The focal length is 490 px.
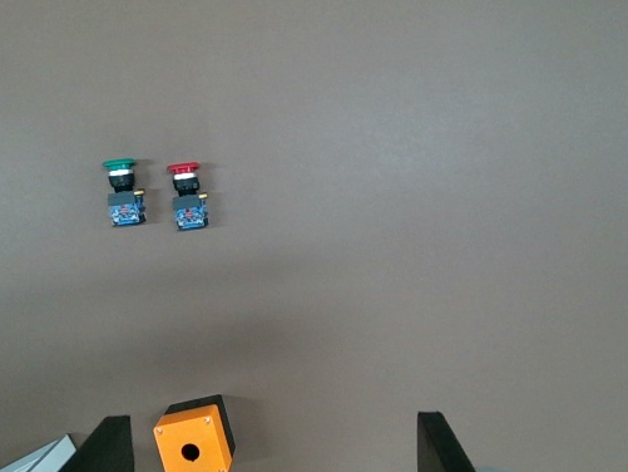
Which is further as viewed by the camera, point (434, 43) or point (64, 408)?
point (64, 408)

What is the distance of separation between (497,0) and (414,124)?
6.77 inches

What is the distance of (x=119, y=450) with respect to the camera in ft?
0.45

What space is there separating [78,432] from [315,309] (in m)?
0.35

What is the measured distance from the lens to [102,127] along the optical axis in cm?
59.1

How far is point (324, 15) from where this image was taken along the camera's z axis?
22.72 inches

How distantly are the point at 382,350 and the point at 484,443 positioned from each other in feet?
0.60

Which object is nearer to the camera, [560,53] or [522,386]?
[560,53]

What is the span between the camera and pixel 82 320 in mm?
612

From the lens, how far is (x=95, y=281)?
608 mm

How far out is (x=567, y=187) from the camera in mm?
594

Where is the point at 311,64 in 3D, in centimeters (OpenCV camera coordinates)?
(-0.3, -20.4, 58.2)

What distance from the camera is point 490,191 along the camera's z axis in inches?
23.43

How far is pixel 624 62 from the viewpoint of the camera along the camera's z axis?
0.58 metres

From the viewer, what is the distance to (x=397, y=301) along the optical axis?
0.61 meters

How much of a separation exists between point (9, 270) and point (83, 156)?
176 millimetres

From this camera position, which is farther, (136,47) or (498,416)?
(498,416)

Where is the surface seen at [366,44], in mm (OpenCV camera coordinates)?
(62, -227, 580)

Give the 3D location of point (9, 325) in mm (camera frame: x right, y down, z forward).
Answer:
(-393, 116, 613)

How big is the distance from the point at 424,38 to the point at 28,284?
577 millimetres

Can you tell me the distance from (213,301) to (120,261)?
12.7 cm
